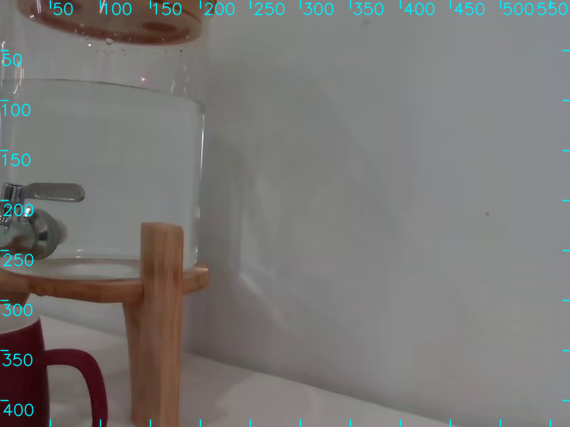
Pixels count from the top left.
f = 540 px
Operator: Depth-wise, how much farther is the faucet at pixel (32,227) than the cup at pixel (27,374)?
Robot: about 45 millimeters
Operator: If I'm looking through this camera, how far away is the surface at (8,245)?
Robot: about 329 millimeters
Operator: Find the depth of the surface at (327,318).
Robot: about 472 millimeters
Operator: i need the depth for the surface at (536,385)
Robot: about 390 millimeters
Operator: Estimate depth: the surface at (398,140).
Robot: about 429 millimeters
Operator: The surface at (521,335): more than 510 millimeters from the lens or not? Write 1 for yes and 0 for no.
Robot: 0
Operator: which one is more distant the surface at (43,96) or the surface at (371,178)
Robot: the surface at (371,178)
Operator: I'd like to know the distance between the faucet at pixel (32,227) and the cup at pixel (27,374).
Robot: about 94 millimeters
